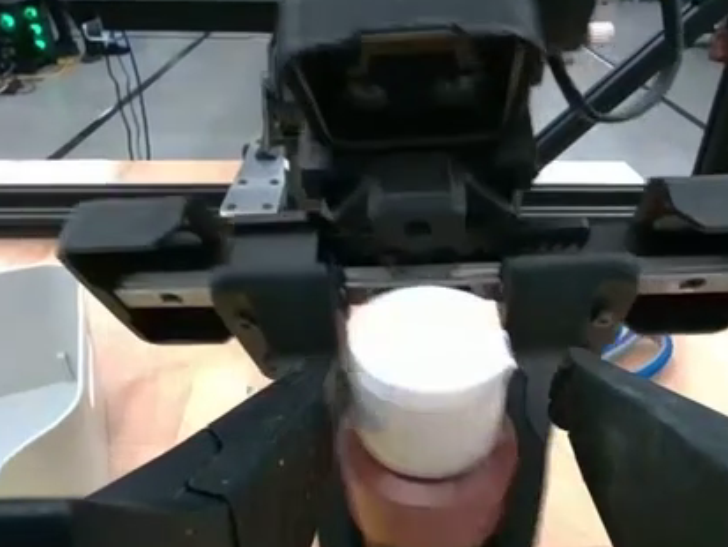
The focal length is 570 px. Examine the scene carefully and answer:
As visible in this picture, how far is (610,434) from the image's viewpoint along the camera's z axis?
85 millimetres

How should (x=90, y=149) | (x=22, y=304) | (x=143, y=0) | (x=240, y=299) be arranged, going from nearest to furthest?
(x=240, y=299) < (x=22, y=304) < (x=143, y=0) < (x=90, y=149)

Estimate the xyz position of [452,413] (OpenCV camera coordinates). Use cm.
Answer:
(1.4, 2.2, 8.8)

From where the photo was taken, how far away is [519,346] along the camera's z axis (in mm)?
127

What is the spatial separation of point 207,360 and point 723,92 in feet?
1.490

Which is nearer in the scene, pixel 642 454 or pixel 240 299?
pixel 642 454

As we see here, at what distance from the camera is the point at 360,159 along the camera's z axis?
5.34 inches

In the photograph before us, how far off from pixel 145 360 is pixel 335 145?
0.952 feet

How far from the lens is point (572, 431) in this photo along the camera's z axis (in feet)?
0.330

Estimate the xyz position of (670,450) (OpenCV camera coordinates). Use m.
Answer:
(0.039, 0.022, 0.070)

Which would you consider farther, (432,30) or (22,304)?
(22,304)

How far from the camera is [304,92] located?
4.40 inches

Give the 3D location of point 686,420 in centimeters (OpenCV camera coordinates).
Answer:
(4.2, 1.9, 7.2)

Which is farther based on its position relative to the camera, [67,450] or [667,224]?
[67,450]

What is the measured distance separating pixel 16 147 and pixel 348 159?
3.465 meters

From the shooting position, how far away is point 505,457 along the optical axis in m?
0.104

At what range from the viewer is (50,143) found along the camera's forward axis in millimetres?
3061

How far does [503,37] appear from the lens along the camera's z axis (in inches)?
3.85

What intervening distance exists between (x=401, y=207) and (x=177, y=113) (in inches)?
137.11

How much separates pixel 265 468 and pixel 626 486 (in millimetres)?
52

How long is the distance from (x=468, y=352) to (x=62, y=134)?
3.597 m

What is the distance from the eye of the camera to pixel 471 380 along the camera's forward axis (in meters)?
0.088

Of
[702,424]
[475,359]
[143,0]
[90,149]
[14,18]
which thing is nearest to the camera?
[702,424]
